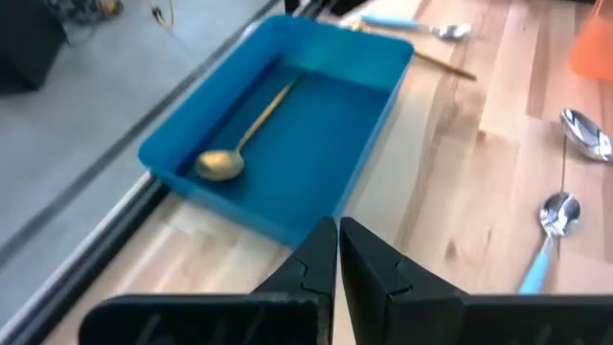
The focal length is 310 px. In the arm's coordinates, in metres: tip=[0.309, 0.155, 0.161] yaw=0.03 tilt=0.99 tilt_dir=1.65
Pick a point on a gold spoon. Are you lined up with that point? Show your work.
Gold spoon: pixel (220, 163)
Where the gripper would land if it went straight down: (338, 327)
Offset right in the image ~ -0.109 m
Offset up in the image ~ 0.144 m
Image right, in the arm's axes = (cos(yaw), sin(yaw)) = (cos(0.03), sin(0.03)) = (1.000, 0.030)
Image up, in the arm's axes = (-sin(yaw), cos(yaw)) = (-0.030, 1.000)
Move = offset right * image right + offset up * image up = -0.109 * (1.000, 0.030) + 0.144 * (-0.030, 1.000) = (-0.113, 0.141) m
New position = tip + move = (0.309, 0.155) + (-0.113, 0.141) = (0.196, 0.296) m
Length of the move = sqrt((-0.113)**2 + 0.141**2) = 0.181 m
Lined up (within 0.02 m)? 0.181 >= 0.02, so no
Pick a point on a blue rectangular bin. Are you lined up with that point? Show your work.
Blue rectangular bin: pixel (305, 152)
Where the gripper would land if it went straight down: (338, 327)
Offset right in the image ~ -0.028 m
Offset up in the image ~ 0.177 m
Image right, in the arm's axes = (cos(yaw), sin(yaw)) = (cos(0.03), sin(0.03)) = (1.000, 0.030)
Image up, in the arm's axes = (-sin(yaw), cos(yaw)) = (-0.030, 1.000)
Move = offset right * image right + offset up * image up = -0.028 * (1.000, 0.030) + 0.177 * (-0.030, 1.000) = (-0.033, 0.176) m
New position = tip + move = (0.309, 0.155) + (-0.033, 0.176) = (0.276, 0.331) m
Length of the move = sqrt((-0.033)**2 + 0.176**2) = 0.179 m
Lined up (within 0.02 m)? 0.179 >= 0.02, so no
